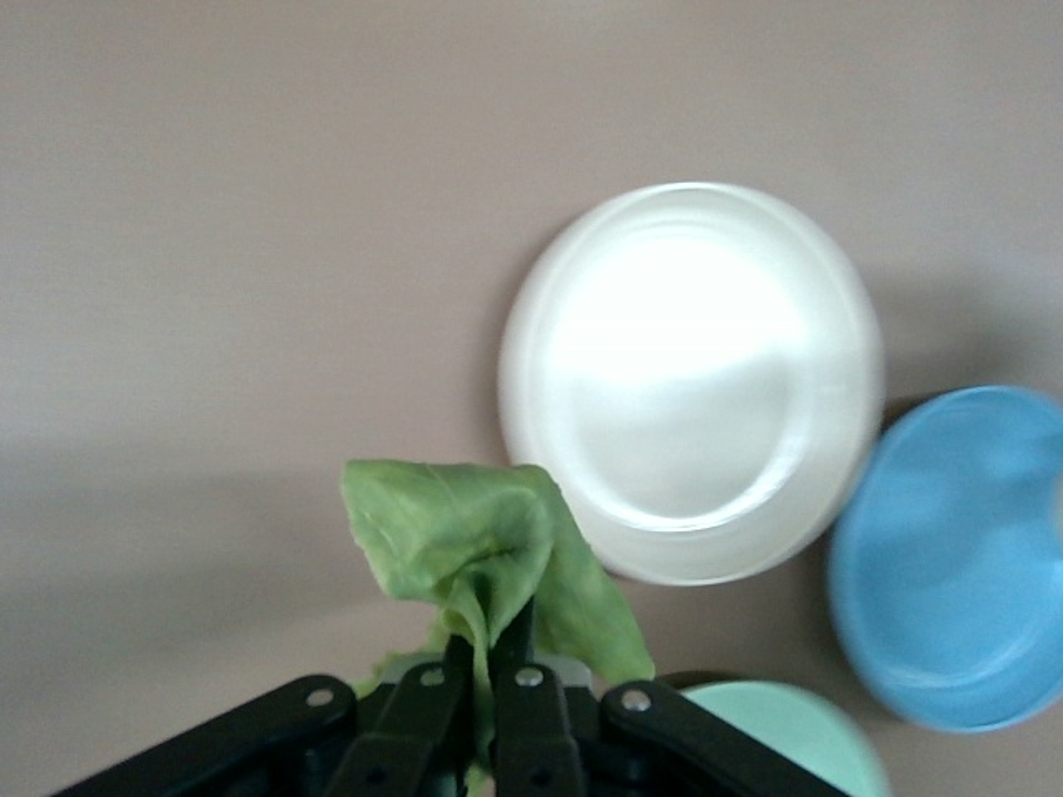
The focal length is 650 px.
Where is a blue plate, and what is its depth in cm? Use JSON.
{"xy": [947, 552], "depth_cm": 36.8}
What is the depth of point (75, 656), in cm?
27.3
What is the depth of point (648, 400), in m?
0.326
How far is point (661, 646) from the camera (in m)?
0.336
